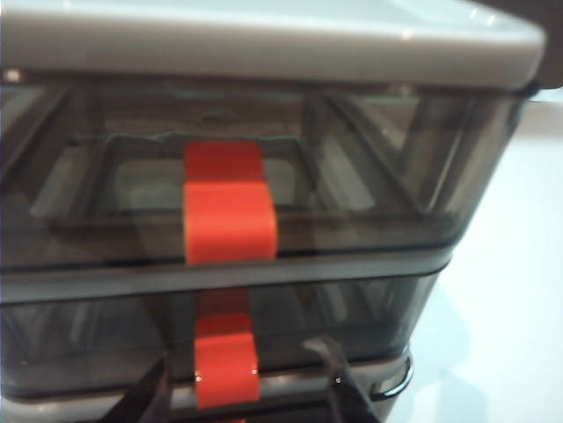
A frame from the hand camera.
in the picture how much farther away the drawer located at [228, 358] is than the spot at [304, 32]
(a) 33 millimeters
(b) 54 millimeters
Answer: (a)
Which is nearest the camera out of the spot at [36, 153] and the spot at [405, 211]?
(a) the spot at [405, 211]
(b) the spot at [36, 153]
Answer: (b)
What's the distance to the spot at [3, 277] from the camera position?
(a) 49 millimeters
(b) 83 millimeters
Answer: (b)
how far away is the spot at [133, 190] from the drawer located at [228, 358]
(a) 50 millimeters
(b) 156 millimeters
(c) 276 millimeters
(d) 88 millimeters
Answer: (a)
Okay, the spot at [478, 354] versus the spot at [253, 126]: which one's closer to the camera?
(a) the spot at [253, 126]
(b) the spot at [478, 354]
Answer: (a)
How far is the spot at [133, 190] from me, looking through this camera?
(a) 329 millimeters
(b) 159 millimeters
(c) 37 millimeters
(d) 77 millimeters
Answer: (d)
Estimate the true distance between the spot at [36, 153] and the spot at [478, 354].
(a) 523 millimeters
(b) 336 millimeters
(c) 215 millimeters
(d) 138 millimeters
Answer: (c)
